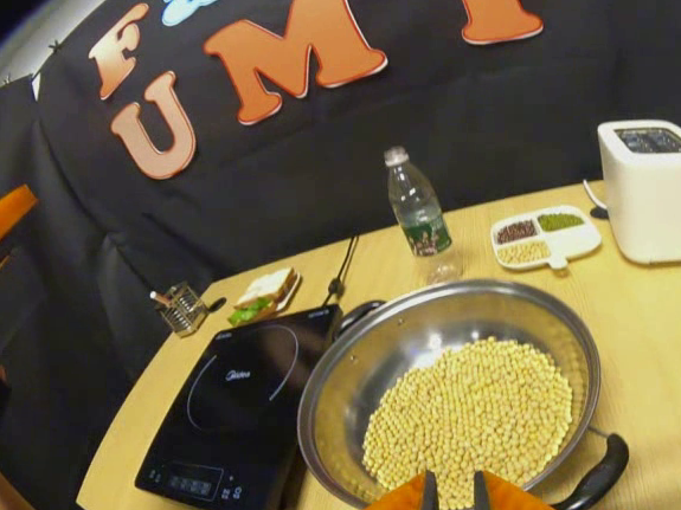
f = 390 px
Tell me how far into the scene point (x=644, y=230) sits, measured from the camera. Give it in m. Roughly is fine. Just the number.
0.33
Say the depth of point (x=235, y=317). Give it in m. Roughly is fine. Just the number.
0.66
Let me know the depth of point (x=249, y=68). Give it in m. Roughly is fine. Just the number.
0.71
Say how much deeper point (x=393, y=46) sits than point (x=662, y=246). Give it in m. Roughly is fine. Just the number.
0.32
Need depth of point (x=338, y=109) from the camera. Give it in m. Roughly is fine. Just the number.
0.74
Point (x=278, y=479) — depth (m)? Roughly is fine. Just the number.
0.28
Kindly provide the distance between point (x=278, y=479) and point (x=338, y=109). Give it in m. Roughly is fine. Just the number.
0.73
